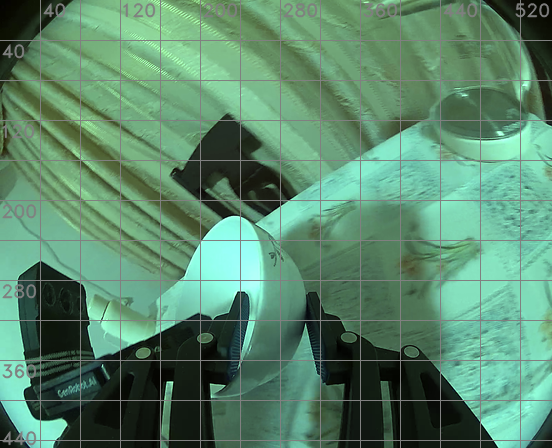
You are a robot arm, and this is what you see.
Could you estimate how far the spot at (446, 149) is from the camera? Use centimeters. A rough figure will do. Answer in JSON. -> {"result_cm": 18}
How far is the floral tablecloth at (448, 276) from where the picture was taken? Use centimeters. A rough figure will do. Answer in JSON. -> {"result_cm": 13}
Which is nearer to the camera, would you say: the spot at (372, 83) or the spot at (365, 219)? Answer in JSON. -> {"result": "spot at (365, 219)"}
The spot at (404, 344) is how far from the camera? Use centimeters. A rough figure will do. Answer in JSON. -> {"result_cm": 13}
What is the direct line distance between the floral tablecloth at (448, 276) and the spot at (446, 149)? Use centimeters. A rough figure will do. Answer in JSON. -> {"result_cm": 16}
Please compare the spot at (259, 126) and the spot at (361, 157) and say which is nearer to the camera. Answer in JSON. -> {"result": "spot at (361, 157)"}
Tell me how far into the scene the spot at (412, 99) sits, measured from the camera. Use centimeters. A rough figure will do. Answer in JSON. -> {"result_cm": 40}
